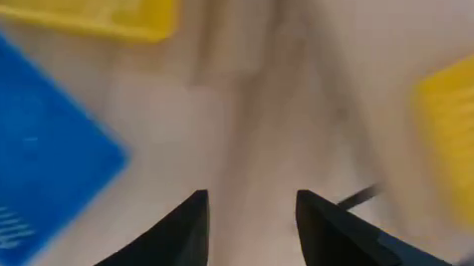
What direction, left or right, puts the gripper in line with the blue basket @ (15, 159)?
For the blue basket @ (15, 159), it's left.
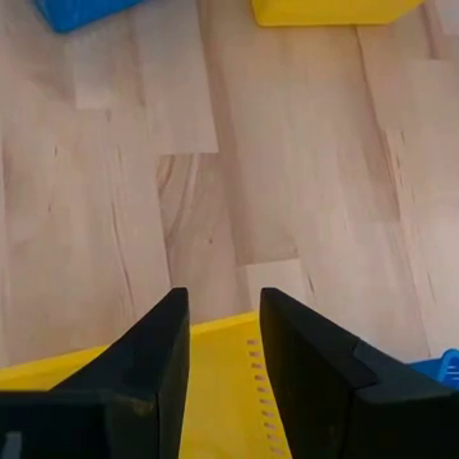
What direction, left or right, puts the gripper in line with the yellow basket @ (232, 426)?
For the yellow basket @ (232, 426), it's right.
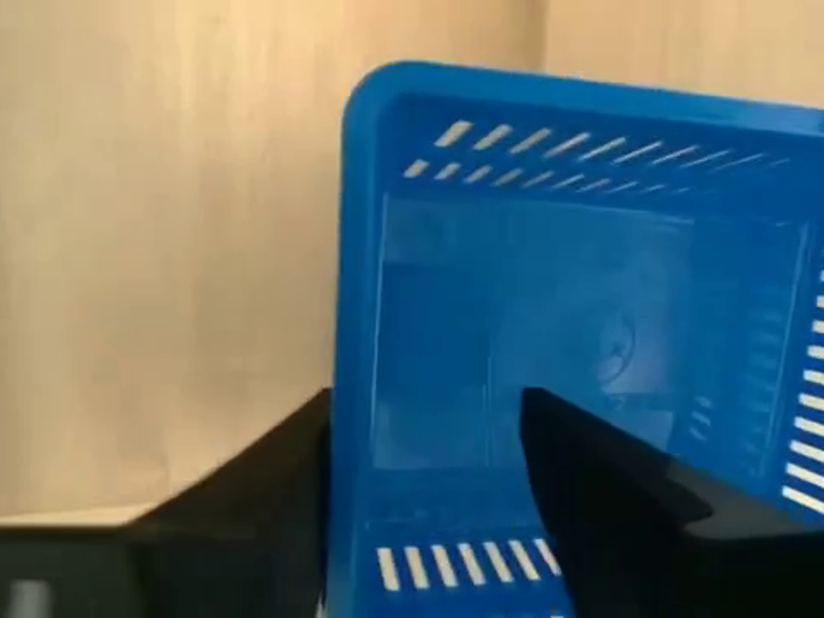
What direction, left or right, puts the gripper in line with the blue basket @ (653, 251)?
For the blue basket @ (653, 251), it's right.
